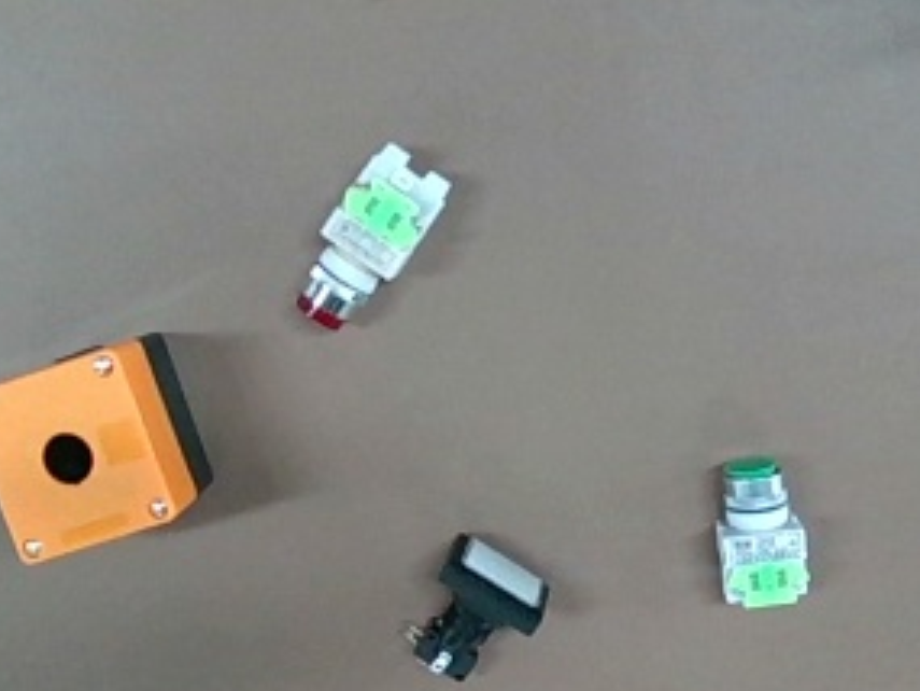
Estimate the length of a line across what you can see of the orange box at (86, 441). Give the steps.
Real span ~ 7.6 cm
Opposite edges: (59, 364), (119, 534)
Span in the image = sqrt((119 - 59)**2 + (534 - 364)**2) = 180 px
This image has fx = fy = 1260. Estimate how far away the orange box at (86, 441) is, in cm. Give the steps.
Depth = focal length * real span / span in the image = 1260 * 7.6 / 180 = 53.2 cm
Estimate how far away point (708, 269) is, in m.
0.565
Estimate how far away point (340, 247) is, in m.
0.541
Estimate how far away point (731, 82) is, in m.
0.552
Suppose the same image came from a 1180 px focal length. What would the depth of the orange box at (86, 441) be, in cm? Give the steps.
Depth = focal length * real span / span in the image = 1180 * 7.6 / 180 = 49.8 cm
